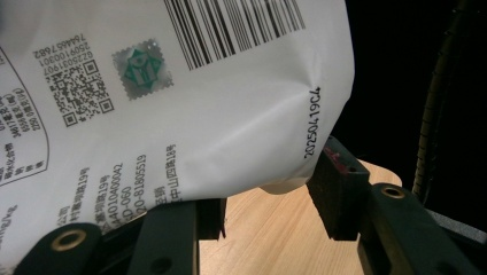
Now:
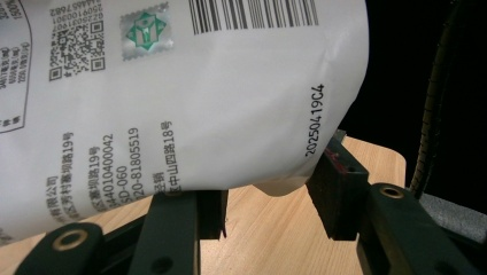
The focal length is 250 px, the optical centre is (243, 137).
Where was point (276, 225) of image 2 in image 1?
[272, 247]
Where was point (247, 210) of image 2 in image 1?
[244, 231]
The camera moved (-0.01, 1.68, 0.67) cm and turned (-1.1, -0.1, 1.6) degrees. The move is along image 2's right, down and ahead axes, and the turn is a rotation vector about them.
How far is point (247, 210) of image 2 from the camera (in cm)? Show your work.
Same point in image 1: (244, 231)
Lens distortion: small
With the camera's turn undone = (244, 231) rotated by (1.1, 0.1, -1.6) degrees = (247, 225)
Parallax in y = 225 - 210 = 15 px
Pixels from centre = 225 - 137 = 88 px
Depth = (focal length * move down - pixels from centre * move ahead) / parallax = (250 * 1.68 - 88 * 0.67) / 15 = (420 - 58.96) / 15 = 361.04 / 15 = 24.1 cm
